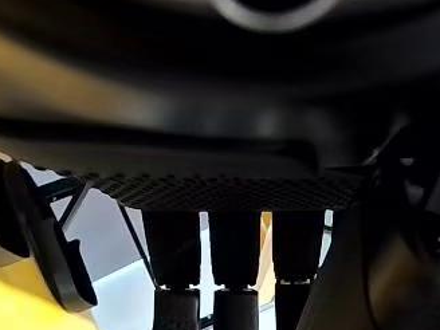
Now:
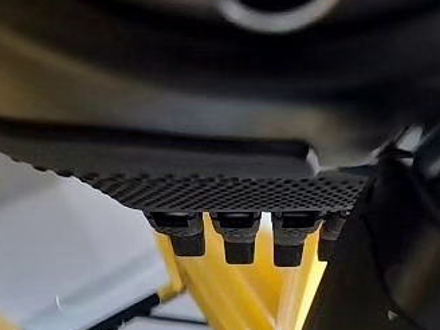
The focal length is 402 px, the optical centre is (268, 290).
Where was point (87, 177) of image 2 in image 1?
on the gripper
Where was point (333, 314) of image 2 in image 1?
on the gripper
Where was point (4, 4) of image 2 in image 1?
on the gripper
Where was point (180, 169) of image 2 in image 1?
on the gripper
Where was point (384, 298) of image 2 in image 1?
on the gripper
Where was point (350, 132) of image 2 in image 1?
on the gripper
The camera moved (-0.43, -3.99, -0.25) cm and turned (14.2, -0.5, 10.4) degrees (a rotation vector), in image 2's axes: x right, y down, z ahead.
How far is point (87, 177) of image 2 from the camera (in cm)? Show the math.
Match in image 1: it moves with the camera, so can't triangulate
Depth ≈ 6.9 cm
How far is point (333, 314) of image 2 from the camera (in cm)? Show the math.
Match in image 1: it moves with the camera, so can't triangulate
Depth ≈ 7.0 cm
